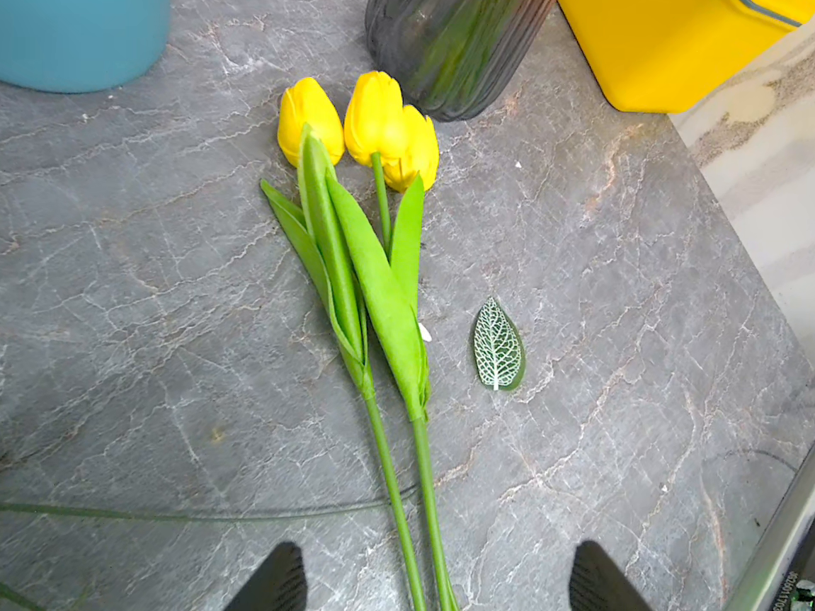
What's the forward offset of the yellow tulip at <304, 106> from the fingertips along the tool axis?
Approximately 7 in.
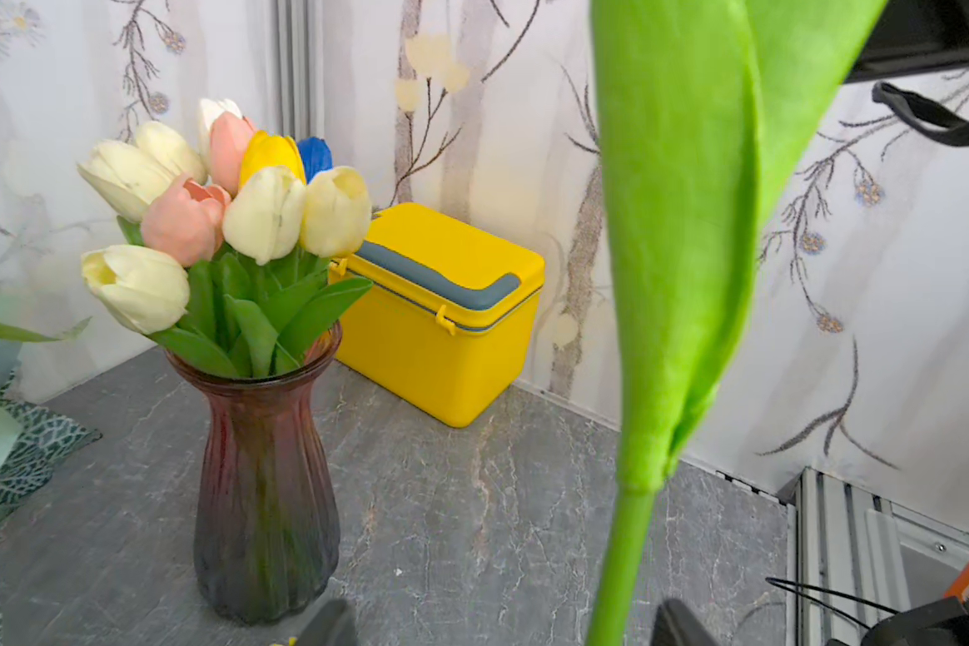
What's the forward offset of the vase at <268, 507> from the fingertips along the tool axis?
Approximately 8 in.
